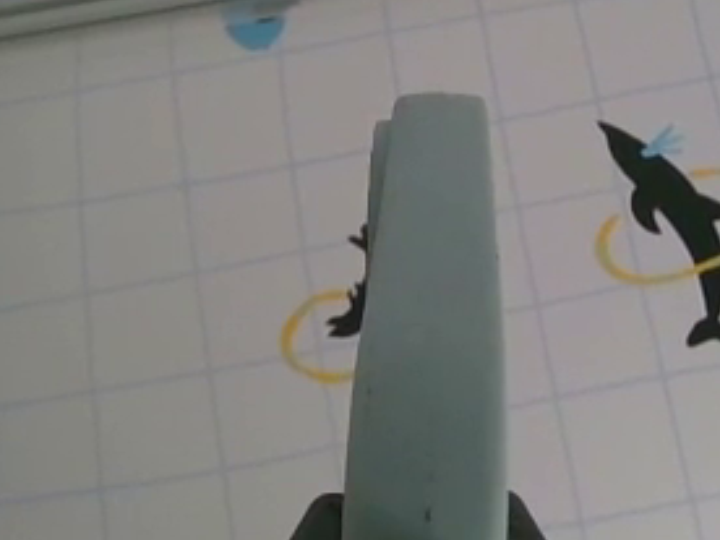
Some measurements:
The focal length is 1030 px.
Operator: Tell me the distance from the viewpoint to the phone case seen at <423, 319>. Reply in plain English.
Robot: From where the picture was taken, the phone case seen at <423, 319> is about 3.4 in away.
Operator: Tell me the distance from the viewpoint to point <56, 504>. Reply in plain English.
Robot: From where the picture was taken, point <56, 504> is about 28.9 in away.
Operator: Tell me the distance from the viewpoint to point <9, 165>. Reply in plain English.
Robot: From where the picture was taken, point <9, 165> is about 31.2 in away.
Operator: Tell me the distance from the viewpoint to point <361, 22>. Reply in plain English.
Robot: From where the picture was taken, point <361, 22> is about 31.5 in away.
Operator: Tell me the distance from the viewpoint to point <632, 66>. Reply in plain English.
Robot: From where the picture was taken, point <632, 66> is about 30.5 in away.
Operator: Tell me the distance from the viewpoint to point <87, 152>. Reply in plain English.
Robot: From where the picture was taken, point <87, 152> is about 31.2 in away.
